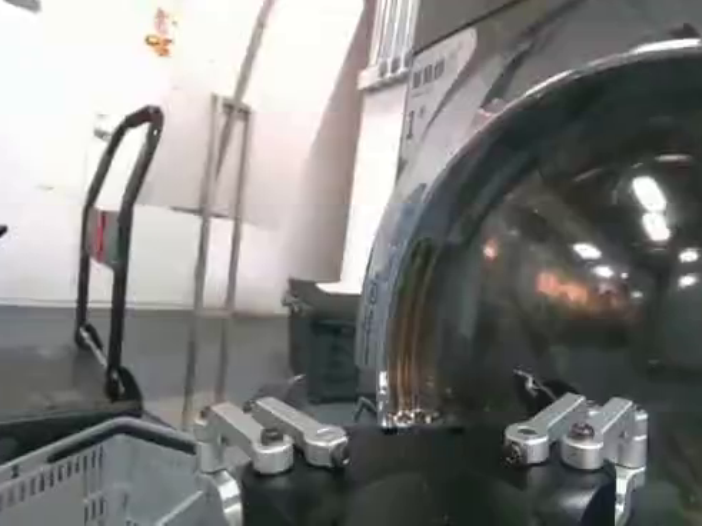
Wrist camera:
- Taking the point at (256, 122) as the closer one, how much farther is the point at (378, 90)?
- 1.5 ft
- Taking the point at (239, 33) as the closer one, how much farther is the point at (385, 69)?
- 1.7 ft
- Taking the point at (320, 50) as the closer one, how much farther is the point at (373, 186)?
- 1.5 ft
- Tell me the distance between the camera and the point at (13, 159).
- 8.7 ft
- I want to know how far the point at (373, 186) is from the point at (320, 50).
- 2.0 ft
